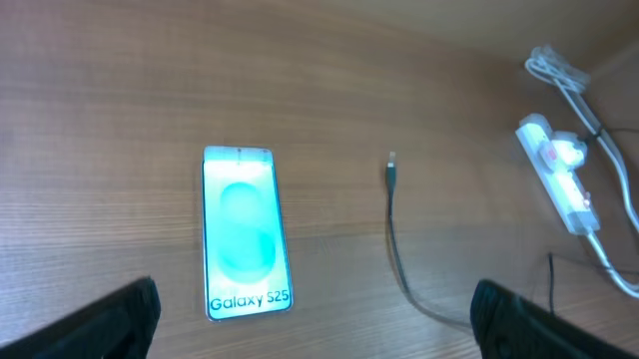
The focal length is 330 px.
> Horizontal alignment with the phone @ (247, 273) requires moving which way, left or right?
left
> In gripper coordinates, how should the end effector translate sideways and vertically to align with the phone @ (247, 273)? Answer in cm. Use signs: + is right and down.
-6.1, 11.7
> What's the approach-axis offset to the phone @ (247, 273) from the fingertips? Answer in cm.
13.8
